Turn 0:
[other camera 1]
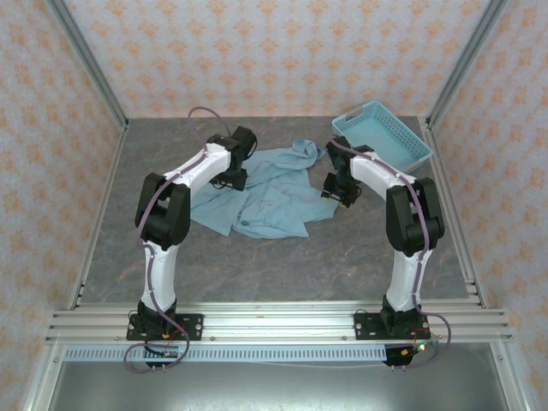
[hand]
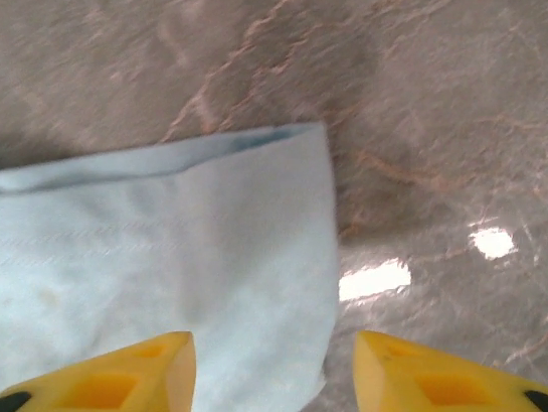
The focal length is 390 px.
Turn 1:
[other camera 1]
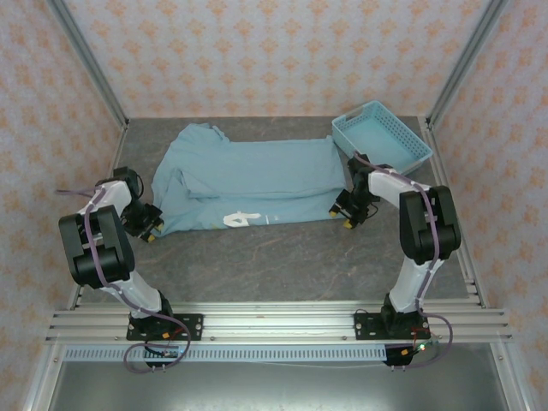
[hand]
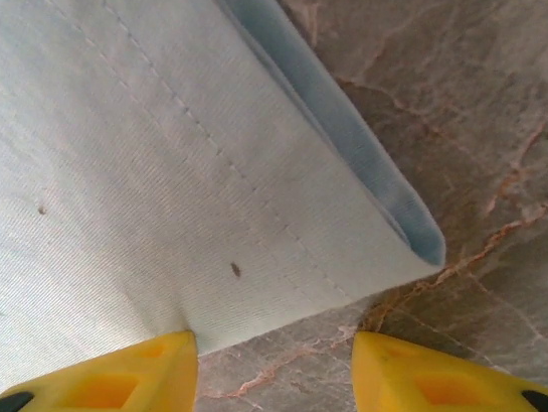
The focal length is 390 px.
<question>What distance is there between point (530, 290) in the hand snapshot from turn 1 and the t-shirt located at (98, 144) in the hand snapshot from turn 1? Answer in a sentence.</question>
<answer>Going straight from point (530, 290) in the hand snapshot from turn 1 to the t-shirt located at (98, 144) in the hand snapshot from turn 1 covers 3.4in.</answer>
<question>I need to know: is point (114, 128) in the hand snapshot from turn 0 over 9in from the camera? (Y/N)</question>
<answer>N.</answer>
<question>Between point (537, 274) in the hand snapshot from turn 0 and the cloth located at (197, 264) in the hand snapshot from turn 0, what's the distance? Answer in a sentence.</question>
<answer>The segment joining point (537, 274) in the hand snapshot from turn 0 and the cloth located at (197, 264) in the hand snapshot from turn 0 has a length of 3.9in.</answer>
